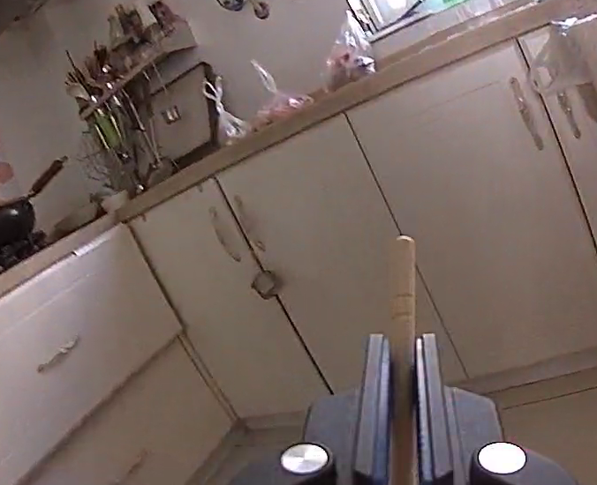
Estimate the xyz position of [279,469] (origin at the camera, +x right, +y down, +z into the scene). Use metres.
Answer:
(-0.004, 0.036, 0.080)

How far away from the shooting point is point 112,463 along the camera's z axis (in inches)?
47.21

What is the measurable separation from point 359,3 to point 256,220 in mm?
761

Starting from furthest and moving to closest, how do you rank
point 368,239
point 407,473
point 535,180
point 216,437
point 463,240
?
point 216,437
point 368,239
point 463,240
point 535,180
point 407,473

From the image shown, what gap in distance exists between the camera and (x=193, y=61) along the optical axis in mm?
1774

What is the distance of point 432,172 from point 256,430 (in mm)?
983

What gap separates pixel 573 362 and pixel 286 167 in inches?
30.11

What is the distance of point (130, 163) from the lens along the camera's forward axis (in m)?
1.875

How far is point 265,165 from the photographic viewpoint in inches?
47.01

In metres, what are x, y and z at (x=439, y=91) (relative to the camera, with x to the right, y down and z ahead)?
(0.258, -0.284, 0.964)

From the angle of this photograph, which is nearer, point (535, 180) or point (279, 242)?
point (535, 180)

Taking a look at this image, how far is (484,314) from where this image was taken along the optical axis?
1.107m

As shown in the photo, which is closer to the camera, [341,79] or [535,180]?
[535,180]

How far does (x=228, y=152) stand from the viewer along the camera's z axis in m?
1.225

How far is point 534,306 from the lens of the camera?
104.4 cm

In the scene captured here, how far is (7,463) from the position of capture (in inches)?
37.71

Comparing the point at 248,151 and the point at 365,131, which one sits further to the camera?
the point at 248,151

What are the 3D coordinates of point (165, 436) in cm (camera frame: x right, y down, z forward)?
(-37.0, 51.4, 136.3)

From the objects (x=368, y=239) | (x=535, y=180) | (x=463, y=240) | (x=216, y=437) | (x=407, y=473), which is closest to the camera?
(x=407, y=473)

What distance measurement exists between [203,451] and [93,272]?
22.97 inches

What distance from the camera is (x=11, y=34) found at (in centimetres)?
182.7

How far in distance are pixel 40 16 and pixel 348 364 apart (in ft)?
5.751

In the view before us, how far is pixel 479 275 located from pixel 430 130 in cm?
31.7
